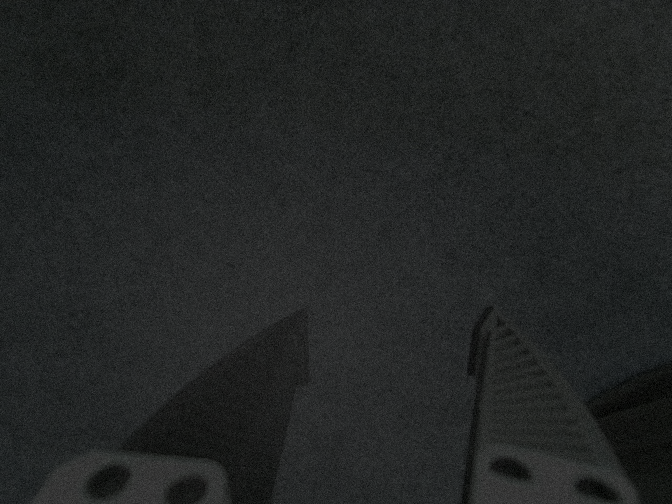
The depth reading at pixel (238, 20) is 15.1 cm.
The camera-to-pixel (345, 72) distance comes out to 15.3 cm.
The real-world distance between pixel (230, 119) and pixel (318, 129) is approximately 2.9 cm.
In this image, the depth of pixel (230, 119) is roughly 15.7 cm.
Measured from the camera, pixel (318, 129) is 15.8 cm away.
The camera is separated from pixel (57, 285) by 16.8 cm.
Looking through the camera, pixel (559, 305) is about 16.7 cm away.
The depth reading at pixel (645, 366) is 17.1 cm.
